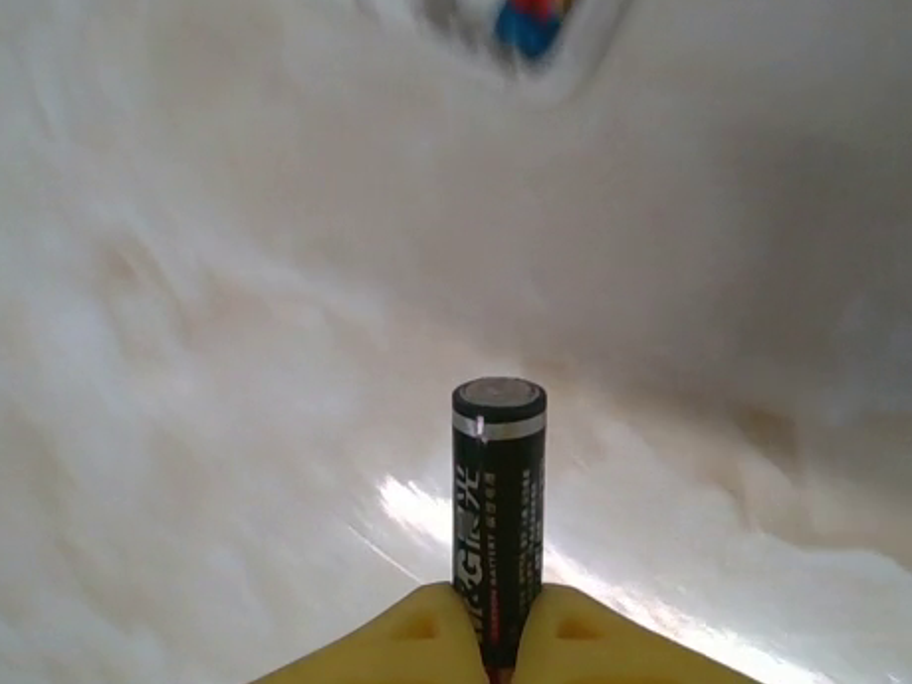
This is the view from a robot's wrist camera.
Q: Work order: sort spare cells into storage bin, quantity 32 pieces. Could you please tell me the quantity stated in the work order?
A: 32 pieces
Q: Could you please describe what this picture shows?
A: A yellow two-fingered gripper holds a black cylindrical battery with a silver band above a glossy, cream-and-white marbled surface, with a blurry blue and red item at the top edge.
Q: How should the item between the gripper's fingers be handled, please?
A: Grip it gently but firmly so its casing isn't dented, and keep metal from bridging its two ends.
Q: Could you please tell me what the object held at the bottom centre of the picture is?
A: It is a black cylindrical battery with a silver band near its end.
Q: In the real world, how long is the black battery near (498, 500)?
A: 1.2 inches
